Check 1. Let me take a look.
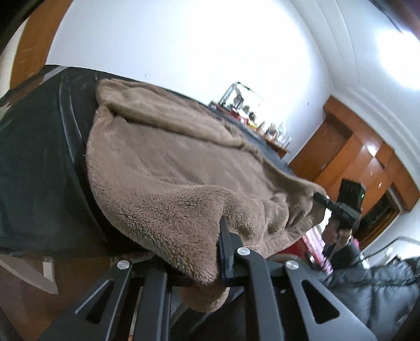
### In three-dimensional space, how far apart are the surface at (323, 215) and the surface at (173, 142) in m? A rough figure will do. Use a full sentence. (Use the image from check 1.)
The segment joining the surface at (323, 215) and the surface at (173, 142) has a length of 0.36 meters.

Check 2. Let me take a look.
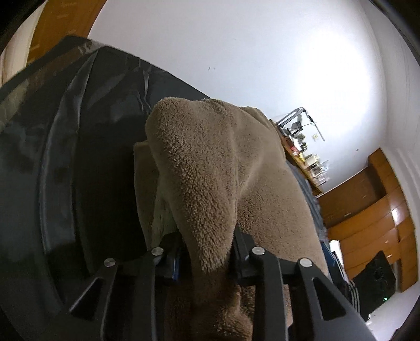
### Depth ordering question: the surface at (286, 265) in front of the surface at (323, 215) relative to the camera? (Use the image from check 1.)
Yep

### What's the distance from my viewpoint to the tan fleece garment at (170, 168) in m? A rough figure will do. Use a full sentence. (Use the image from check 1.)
The tan fleece garment at (170, 168) appears at a camera distance of 0.24 meters.

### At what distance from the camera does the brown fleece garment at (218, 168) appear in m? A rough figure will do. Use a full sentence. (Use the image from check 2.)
The distance between the lens and the brown fleece garment at (218, 168) is 0.09 meters.

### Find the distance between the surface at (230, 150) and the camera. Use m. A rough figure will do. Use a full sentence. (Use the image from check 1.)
The z-distance from the camera to the surface at (230, 150) is 0.43 meters.

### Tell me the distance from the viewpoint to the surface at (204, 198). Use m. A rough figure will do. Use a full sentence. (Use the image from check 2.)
Looking through the camera, the surface at (204, 198) is about 0.08 meters away.

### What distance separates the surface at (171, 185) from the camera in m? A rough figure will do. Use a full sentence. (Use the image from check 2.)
From the look of it, the surface at (171, 185) is 0.08 meters from the camera.

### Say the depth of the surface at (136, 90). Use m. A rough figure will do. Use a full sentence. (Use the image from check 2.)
Relative to the camera, the surface at (136, 90) sits at a depth of 0.24 meters.

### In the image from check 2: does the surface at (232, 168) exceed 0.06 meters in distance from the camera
Yep

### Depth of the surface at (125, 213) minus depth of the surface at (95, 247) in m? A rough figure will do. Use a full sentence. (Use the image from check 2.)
The additional distance from the camera to the surface at (125, 213), beyond the surface at (95, 247), is 0.04 meters.

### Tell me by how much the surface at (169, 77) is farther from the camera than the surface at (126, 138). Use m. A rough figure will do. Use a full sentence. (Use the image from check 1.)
From the viewpoint, the surface at (169, 77) is farther than the surface at (126, 138) by approximately 1.27 meters.

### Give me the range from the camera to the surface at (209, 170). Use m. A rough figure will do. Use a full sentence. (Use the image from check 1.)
Looking through the camera, the surface at (209, 170) is about 0.29 meters away.

